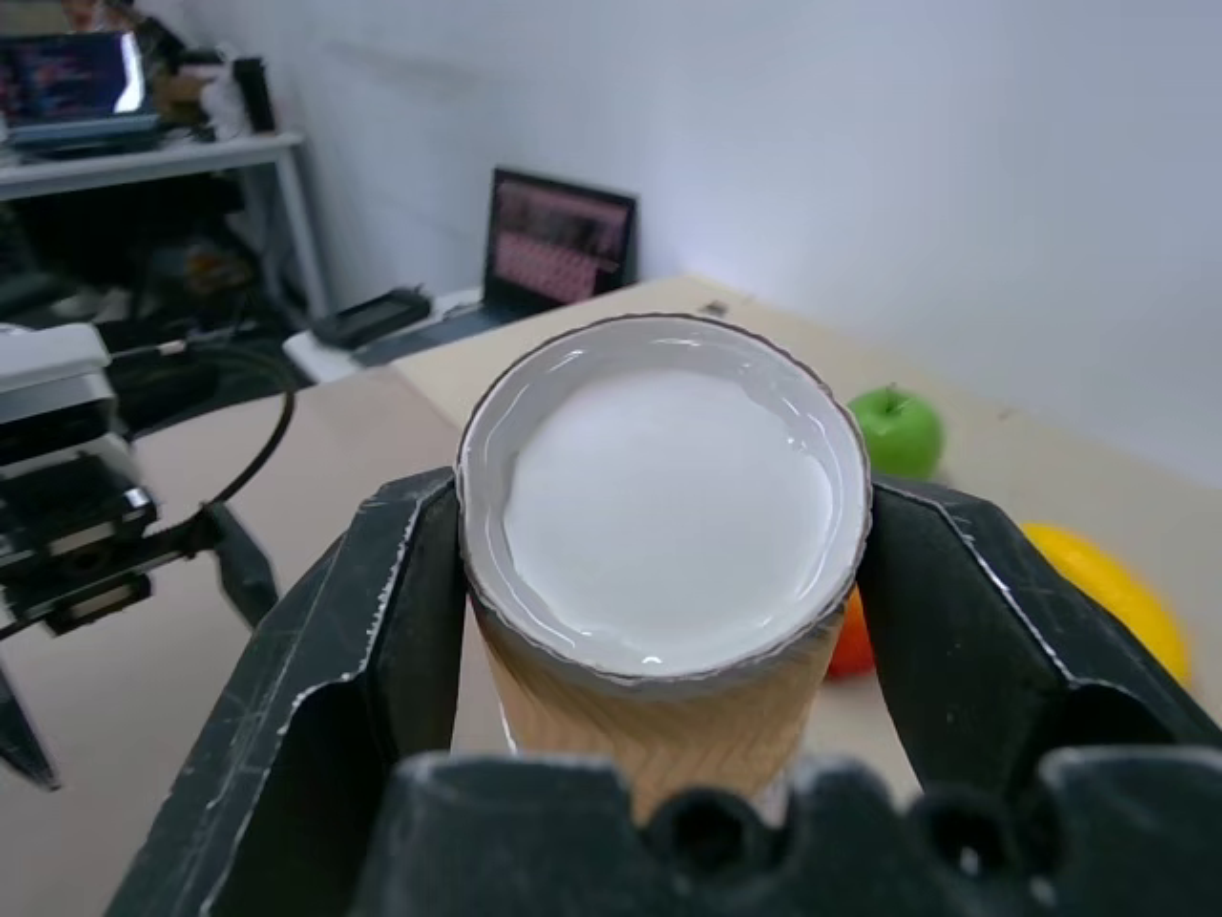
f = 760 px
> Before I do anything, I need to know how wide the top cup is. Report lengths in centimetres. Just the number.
5.0
